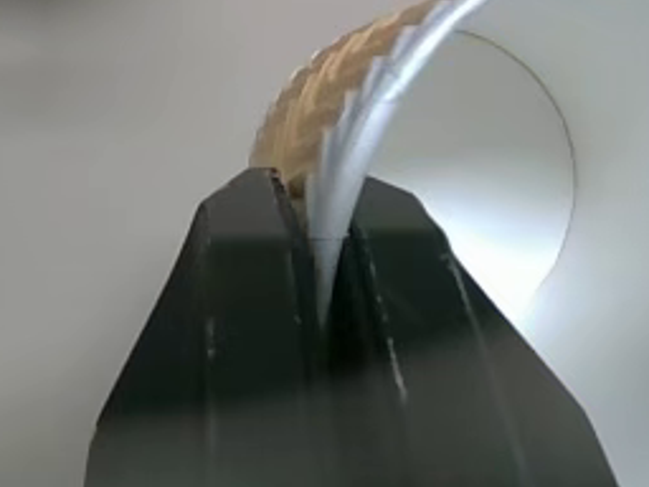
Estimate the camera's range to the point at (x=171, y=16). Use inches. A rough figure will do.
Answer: It's 12 in away.
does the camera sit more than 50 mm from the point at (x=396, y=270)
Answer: yes
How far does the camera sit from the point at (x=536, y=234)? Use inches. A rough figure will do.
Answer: Its depth is about 6 in.
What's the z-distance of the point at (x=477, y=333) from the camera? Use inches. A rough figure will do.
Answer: Close to 3 in.
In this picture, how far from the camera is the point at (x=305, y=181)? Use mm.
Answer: Close to 83 mm.
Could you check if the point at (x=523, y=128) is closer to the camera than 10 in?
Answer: yes
